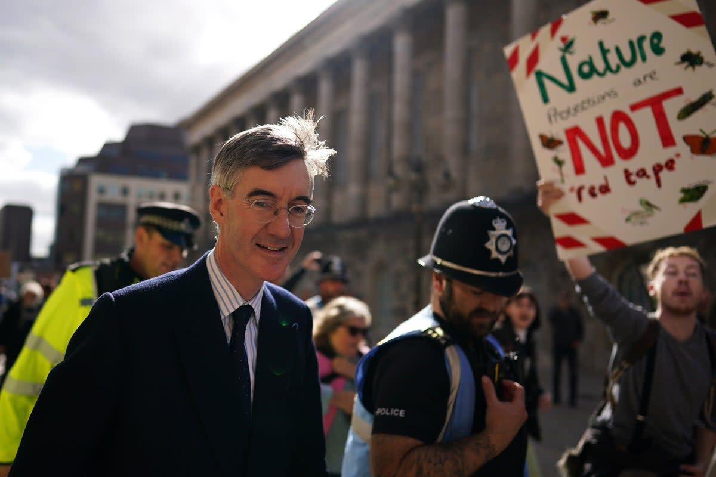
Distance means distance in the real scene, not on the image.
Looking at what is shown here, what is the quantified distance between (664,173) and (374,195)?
25.3 m

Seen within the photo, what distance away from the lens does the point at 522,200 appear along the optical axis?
18328mm

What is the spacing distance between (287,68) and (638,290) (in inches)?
961

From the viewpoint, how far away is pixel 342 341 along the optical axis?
423 centimetres

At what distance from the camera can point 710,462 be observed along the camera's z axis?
3.41 m

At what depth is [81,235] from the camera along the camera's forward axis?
259 ft

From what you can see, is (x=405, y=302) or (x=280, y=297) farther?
(x=405, y=302)

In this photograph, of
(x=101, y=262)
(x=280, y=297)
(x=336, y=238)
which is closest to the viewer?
(x=280, y=297)

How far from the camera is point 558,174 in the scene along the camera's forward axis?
3.72m

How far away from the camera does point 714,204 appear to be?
10.2 ft

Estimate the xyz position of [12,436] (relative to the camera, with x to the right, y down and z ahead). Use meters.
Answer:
(-1.51, 0.87, 2.75)

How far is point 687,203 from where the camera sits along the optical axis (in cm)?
320

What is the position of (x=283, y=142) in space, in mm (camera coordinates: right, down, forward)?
(-219, -282, 1852)

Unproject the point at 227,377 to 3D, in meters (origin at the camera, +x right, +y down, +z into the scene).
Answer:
(-0.36, 0.38, 1.72)

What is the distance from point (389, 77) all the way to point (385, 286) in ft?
31.0

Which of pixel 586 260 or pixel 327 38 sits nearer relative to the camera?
pixel 586 260

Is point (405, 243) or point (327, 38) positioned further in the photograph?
point (327, 38)

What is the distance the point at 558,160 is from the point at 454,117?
19308mm

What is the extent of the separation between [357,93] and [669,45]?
25606 mm

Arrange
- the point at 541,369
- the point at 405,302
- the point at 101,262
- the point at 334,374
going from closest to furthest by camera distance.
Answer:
the point at 101,262 < the point at 334,374 < the point at 541,369 < the point at 405,302

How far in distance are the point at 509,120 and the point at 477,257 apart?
64.6 feet

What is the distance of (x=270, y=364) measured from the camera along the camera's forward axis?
1.86 metres

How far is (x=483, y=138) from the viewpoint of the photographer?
2272 cm
